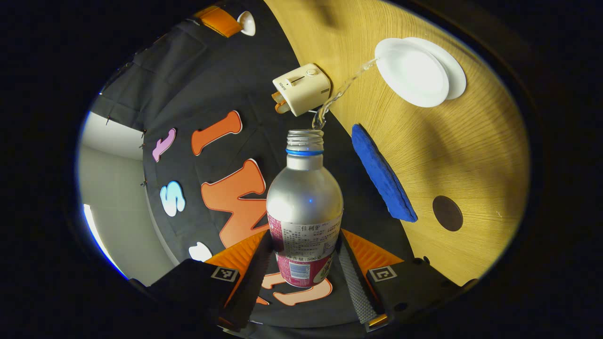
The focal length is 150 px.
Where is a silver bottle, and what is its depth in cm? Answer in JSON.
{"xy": [304, 200], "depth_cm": 9.5}
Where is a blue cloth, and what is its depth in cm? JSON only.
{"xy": [384, 178], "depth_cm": 38.7}
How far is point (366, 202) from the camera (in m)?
0.480
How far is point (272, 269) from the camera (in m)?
0.457
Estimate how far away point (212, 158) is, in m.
0.595
